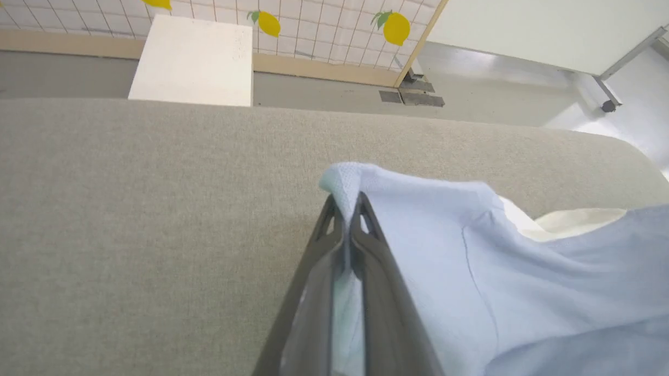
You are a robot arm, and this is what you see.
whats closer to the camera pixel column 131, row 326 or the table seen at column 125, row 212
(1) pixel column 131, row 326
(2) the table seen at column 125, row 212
(1)

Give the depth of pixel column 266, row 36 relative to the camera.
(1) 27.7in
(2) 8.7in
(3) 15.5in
(1)

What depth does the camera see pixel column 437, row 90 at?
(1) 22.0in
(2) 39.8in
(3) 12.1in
(2)

